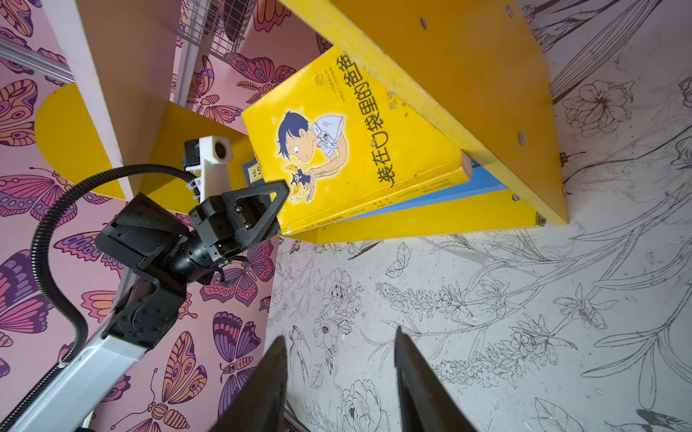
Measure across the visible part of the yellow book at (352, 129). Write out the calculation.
True size ≈ 14.2 cm
Edges: (327, 51), (379, 208)
Size in pixels = sqrt((379 - 327)^2 + (208 - 51)^2) = 165 px
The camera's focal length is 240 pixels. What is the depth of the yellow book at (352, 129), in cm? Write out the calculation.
Distance = focal length * true size / size in pixels = 240 * 14.2 / 165 = 20.7 cm
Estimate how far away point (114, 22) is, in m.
0.136
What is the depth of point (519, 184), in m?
0.190
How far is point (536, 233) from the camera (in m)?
0.285
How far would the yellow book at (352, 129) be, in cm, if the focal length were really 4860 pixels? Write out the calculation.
Distance = focal length * true size / size in pixels = 4860 * 14.2 / 165 = 418.3 cm
